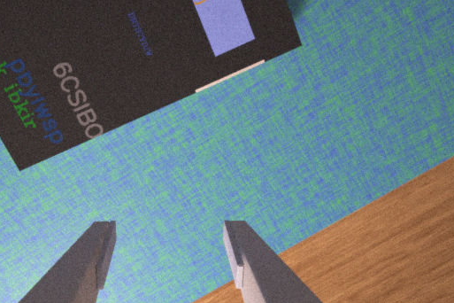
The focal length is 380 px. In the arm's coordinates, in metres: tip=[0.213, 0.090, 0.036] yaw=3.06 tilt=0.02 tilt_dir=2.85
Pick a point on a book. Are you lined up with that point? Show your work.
Book: pixel (99, 23)
Going straight down, the gripper lands at: (167, 144)
Error right in the picture ≈ -0.040 m
Error up in the picture ≈ 0.081 m
Picture right, in the arm's axes = (cos(yaw), sin(yaw)) = (cos(3.06), sin(3.06)) = (-0.997, 0.082)
Picture up, in the arm's axes = (-sin(yaw), cos(yaw)) = (-0.082, -0.997)
Move = error right × picture right + error up × picture up = -0.040 × (-0.997, 0.082) + 0.081 × (-0.082, -0.997) = (0.033, -0.084) m
Target = tip + move = (0.213, 0.090) + (0.033, -0.084) = (0.246, 0.006) m
Length of the move = √(0.033² + (-0.084)²) = 0.090 m
Lined up (within 0.02 m)? 0.090 ≥ 0.02, so no
